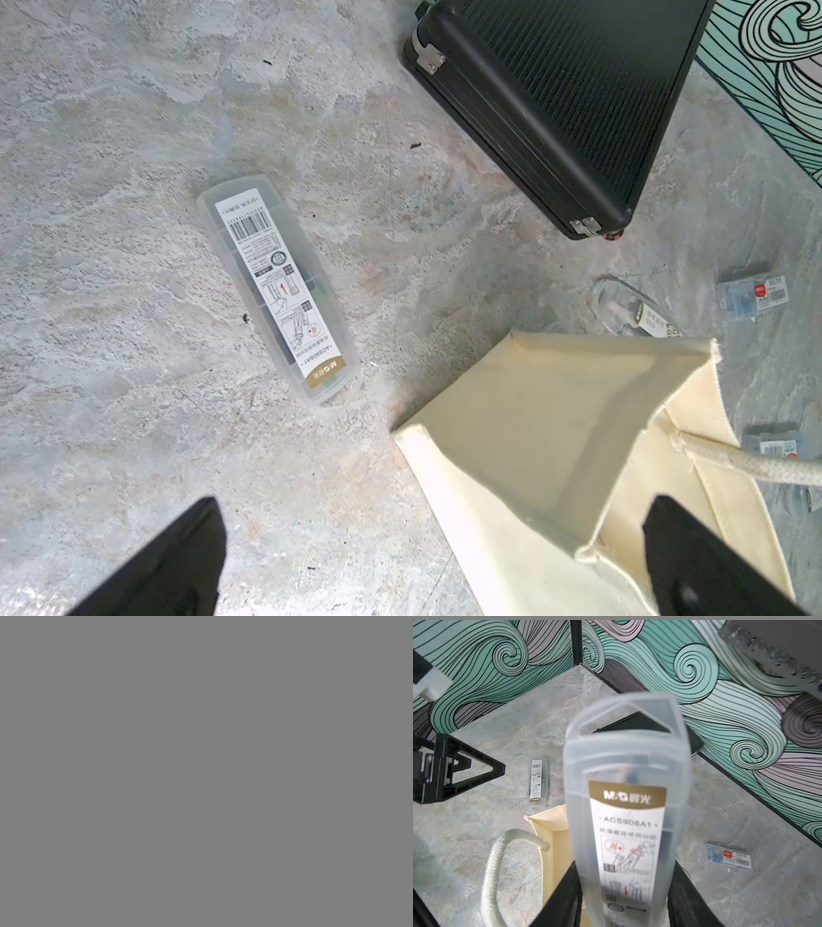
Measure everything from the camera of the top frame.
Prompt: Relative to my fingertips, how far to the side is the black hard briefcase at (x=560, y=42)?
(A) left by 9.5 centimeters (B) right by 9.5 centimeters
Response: B

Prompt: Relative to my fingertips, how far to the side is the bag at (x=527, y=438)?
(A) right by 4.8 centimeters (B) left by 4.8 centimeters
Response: A

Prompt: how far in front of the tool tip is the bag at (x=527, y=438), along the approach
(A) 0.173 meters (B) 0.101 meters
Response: B

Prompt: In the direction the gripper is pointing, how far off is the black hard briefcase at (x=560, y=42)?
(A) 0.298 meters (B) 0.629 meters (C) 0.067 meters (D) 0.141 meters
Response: A

